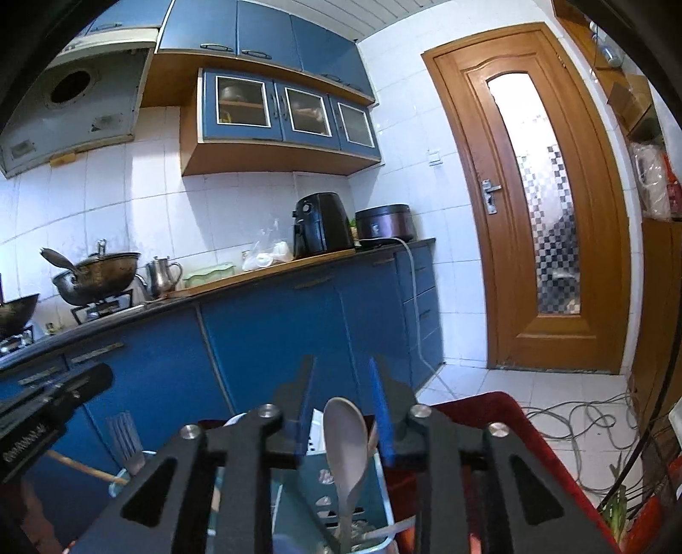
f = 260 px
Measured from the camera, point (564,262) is 0.93 meters away.
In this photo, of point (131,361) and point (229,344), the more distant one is point (229,344).
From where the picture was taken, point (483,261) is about 1.23 meters away.
